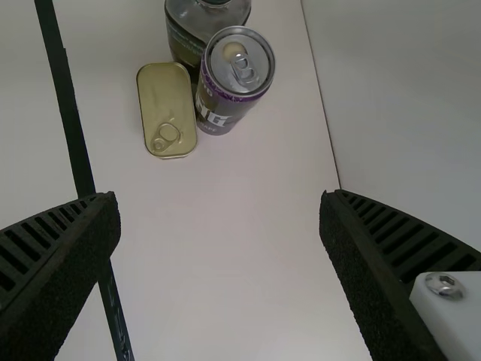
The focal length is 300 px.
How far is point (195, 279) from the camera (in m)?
0.355
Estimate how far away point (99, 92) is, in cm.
34.1
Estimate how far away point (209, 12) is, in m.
0.231
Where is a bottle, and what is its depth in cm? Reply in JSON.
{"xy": [192, 20], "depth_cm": 23.9}
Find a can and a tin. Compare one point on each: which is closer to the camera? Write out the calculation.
Can: at (237, 63), depth ~ 22.1 cm
Tin: at (167, 112), depth ~ 31.0 cm
Compare the depths: 22.1 < 31.0
Closer: can
